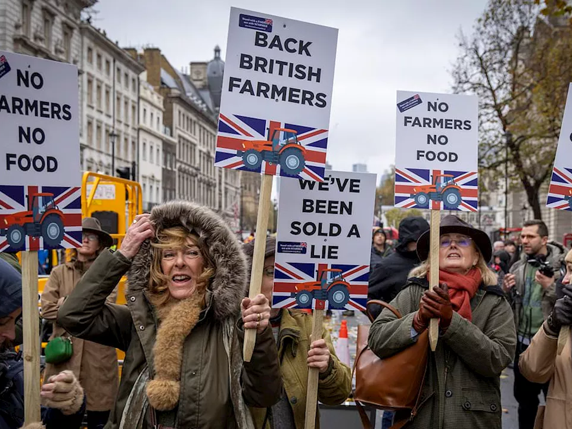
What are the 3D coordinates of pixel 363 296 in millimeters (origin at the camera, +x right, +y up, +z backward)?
(484, -513, -4026)

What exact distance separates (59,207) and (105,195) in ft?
30.3

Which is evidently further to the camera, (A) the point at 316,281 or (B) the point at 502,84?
(B) the point at 502,84

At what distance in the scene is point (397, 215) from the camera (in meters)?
75.7

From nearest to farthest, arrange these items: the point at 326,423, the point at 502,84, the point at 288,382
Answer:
the point at 288,382
the point at 326,423
the point at 502,84

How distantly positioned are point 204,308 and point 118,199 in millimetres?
9200

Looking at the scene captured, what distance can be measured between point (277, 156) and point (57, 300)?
3530 millimetres

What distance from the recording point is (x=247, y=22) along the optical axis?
11.2ft

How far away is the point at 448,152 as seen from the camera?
406cm

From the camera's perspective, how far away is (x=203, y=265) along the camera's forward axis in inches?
132

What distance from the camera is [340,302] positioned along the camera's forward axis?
3.94 meters

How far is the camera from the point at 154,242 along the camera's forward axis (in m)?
3.32

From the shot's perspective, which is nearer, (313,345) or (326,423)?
(313,345)

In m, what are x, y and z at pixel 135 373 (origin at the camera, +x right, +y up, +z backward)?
(-0.72, -0.77, -3.11)

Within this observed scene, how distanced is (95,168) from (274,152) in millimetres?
51453

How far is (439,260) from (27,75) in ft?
8.27

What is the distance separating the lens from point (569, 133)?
3.98 m

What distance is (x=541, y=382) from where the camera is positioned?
3723 mm

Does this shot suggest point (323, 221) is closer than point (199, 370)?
No

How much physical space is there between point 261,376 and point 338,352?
3.48m

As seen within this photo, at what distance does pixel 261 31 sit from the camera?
344 centimetres

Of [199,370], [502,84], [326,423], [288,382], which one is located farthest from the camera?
[502,84]

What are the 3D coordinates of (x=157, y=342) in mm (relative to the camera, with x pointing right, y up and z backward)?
(-613, -610, -3076)
